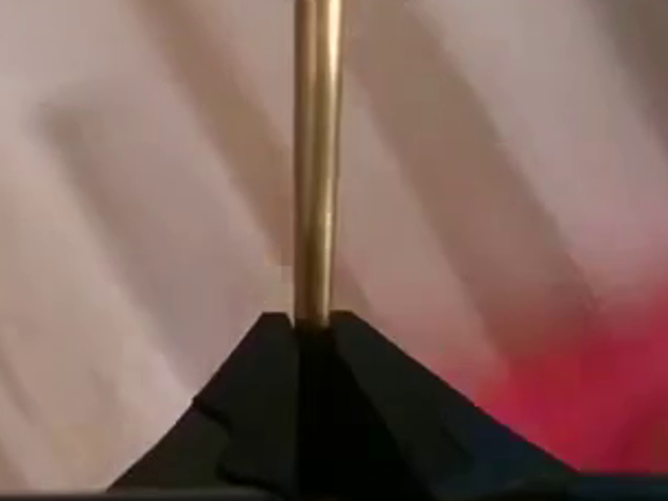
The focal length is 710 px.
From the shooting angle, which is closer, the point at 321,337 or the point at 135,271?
the point at 321,337

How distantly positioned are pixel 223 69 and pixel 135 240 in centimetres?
5.7

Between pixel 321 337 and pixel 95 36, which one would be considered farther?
pixel 95 36

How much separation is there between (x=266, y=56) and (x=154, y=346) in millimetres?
93

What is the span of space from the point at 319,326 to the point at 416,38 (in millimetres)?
139

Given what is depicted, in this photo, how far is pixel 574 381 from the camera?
22.8 cm

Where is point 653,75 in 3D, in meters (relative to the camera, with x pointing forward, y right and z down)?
(0.223, 0.094, -0.052)

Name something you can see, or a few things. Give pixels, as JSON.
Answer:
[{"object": "gold spoon", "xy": [317, 69]}]

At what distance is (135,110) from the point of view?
0.205 metres

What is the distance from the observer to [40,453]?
210 mm

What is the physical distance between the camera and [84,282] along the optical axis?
207 mm

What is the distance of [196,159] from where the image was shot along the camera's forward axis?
0.684 feet

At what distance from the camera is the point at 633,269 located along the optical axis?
22.7 centimetres

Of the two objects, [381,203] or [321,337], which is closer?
[321,337]

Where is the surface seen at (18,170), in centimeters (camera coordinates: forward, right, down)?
(20.2, -9.4, -2.4)

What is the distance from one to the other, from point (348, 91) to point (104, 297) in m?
0.095

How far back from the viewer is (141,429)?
0.702 ft

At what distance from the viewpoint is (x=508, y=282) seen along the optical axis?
0.733 feet
